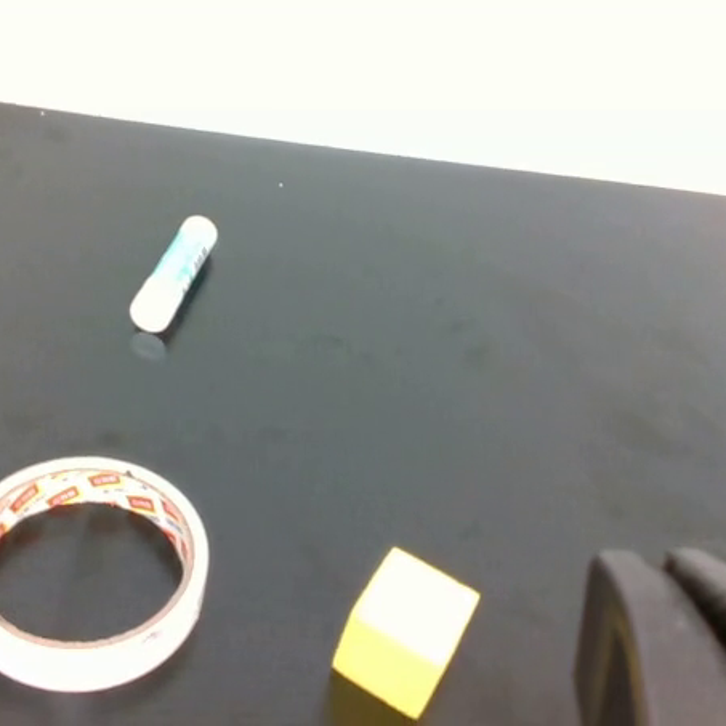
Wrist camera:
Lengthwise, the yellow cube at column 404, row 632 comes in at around 2.0 in.
